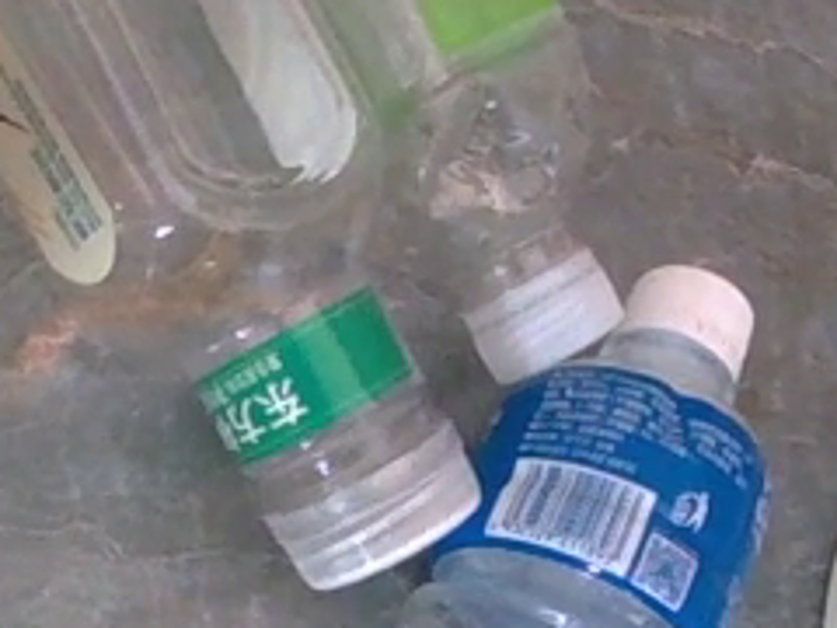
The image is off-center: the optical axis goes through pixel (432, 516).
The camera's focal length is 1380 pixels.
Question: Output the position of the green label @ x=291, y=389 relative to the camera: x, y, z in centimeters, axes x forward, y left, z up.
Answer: (24.9, 2.6, 2.3)

